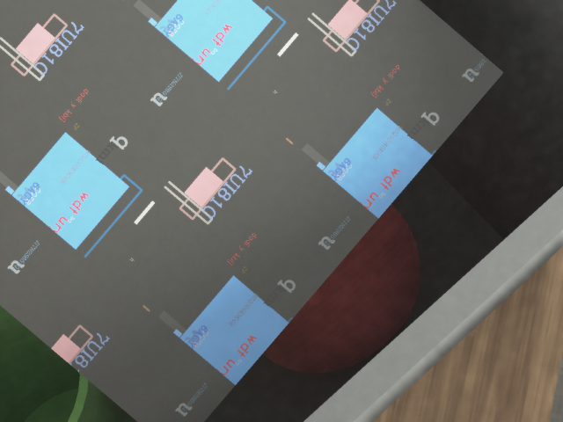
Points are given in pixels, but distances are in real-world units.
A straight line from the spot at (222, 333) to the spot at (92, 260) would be 4.4 centimeters long.
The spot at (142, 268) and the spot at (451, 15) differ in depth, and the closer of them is the spot at (142, 268).
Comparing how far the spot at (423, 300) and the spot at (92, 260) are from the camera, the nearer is the spot at (92, 260).
